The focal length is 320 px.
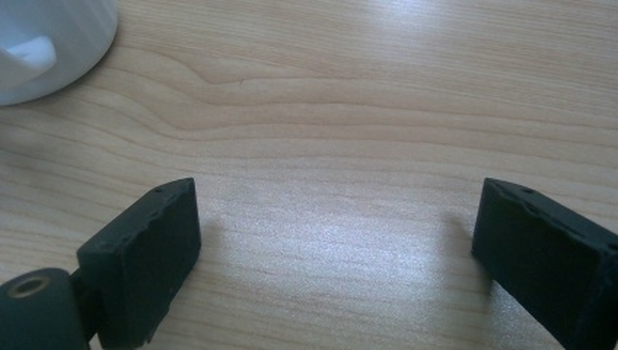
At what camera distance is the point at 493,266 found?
0.08m

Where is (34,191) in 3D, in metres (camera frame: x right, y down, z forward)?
(-0.095, 0.006, 0.109)

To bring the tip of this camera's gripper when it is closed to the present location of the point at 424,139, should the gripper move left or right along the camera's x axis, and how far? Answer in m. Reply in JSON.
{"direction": "right", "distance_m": 0.035}

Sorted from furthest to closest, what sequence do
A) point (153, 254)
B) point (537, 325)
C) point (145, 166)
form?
1. point (145, 166)
2. point (537, 325)
3. point (153, 254)

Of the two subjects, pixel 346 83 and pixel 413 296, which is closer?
pixel 413 296

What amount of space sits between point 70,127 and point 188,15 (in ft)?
0.25

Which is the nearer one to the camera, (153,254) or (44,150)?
(153,254)

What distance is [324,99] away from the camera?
0.421 ft

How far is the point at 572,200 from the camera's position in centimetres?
10.8

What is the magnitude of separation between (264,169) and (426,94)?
0.239 ft

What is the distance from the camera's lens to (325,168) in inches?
4.47

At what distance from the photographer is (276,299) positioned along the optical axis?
9.3 centimetres

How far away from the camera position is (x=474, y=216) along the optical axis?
10.5cm

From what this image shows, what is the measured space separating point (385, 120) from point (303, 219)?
0.168 feet

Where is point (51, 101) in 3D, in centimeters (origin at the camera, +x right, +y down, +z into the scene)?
(-10.5, -3.0, 12.8)

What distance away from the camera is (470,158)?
11.5cm

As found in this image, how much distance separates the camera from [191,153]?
0.382 ft

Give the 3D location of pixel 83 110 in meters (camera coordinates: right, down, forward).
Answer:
(-0.090, -0.026, 0.126)

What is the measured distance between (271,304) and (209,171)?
5.1 centimetres

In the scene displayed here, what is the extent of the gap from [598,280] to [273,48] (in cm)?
13.2

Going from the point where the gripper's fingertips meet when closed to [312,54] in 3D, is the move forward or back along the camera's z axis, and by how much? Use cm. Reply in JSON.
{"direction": "forward", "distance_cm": 2.8}

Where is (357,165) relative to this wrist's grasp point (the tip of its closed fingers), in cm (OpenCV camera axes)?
(0.9, -1.0, 0.2)

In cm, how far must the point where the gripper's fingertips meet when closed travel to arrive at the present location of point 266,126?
3.7

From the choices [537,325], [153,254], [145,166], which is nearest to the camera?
[153,254]

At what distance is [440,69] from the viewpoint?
136 mm

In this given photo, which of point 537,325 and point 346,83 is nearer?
point 537,325

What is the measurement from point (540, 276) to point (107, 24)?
0.566 ft
